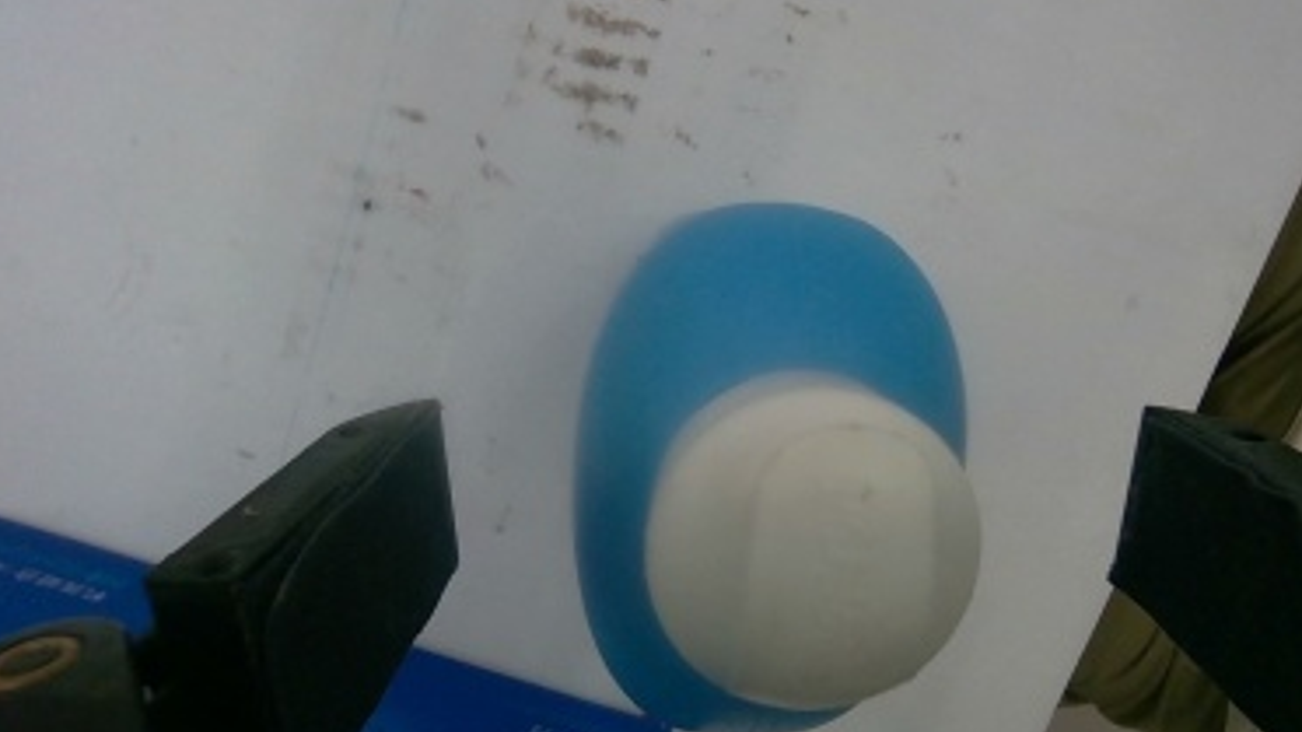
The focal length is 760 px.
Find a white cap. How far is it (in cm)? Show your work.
Location: (813, 534)
Opposite edges: (652, 504), (971, 584)
Apparent size = sqrt((971 - 652)**2 + (584 - 504)**2) = 329 px
Real size ~ 3.1 cm
Distance from the camera = focal length * real size / apparent size = 760 * 3.1 / 329 = 7.2 cm
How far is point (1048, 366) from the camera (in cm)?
26.7
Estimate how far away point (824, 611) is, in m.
0.067
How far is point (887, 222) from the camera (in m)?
0.255
